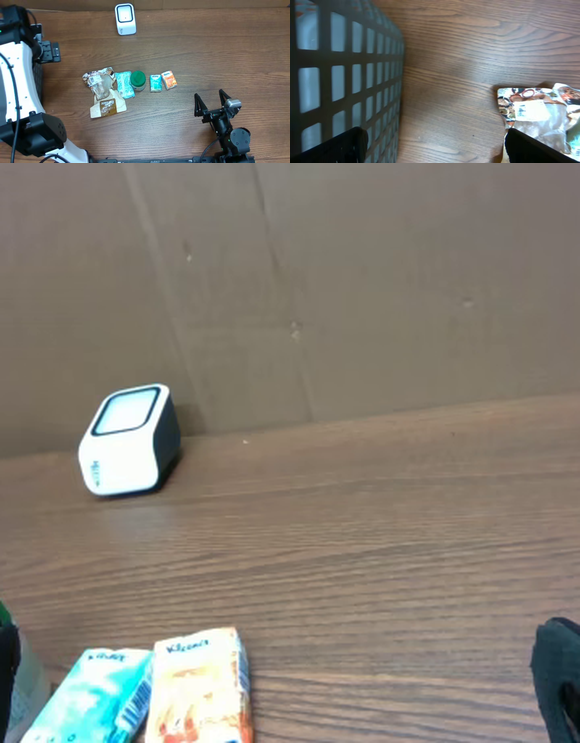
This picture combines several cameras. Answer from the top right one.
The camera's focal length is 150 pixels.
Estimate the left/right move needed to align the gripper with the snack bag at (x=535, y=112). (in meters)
Right 0.175 m

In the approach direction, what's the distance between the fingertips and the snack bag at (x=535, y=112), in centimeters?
13.5 cm

